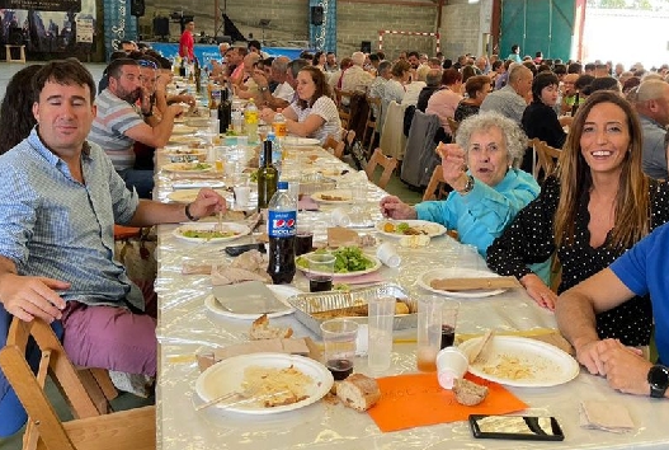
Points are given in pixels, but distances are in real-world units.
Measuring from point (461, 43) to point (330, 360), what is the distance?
24.3 meters

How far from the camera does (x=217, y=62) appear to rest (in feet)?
45.6

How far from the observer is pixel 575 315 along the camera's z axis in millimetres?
1840

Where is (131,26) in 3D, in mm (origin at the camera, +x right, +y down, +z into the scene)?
(-6542, -6399, 23641)

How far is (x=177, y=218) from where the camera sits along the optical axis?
2.95m

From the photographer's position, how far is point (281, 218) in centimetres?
215

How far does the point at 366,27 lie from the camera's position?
83.2 feet

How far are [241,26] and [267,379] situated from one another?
2389 cm

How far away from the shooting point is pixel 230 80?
10.4 meters

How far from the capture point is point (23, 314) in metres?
1.83

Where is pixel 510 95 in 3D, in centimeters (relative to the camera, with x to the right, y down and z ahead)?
(161, -118, 672)

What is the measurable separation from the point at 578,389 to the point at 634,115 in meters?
1.20

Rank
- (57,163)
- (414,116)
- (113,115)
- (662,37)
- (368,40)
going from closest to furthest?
(57,163), (113,115), (414,116), (662,37), (368,40)

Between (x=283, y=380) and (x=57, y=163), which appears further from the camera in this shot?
(x=57, y=163)

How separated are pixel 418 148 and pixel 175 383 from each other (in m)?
5.84

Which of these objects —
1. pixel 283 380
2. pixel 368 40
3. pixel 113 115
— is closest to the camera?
pixel 283 380

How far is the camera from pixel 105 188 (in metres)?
2.73

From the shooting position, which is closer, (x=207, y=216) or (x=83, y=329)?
(x=83, y=329)

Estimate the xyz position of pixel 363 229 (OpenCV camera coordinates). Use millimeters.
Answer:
(114, 17, 2874)

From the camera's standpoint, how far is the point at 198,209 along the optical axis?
9.51 feet

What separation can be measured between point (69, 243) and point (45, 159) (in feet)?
0.94

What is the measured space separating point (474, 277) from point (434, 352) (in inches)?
24.4

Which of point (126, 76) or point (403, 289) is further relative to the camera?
point (126, 76)
